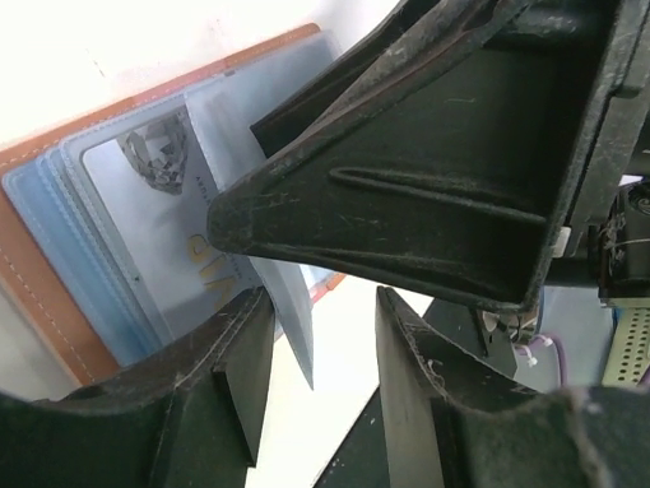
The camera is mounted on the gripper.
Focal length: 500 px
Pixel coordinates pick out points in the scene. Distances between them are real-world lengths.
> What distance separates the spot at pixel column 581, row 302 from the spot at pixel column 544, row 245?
That's roughly 502 mm.
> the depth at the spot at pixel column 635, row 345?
It's 630 mm away.
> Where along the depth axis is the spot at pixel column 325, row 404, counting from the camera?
Maybe 224 mm.
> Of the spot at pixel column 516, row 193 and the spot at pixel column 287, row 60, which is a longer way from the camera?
The farther one is the spot at pixel column 287, row 60.
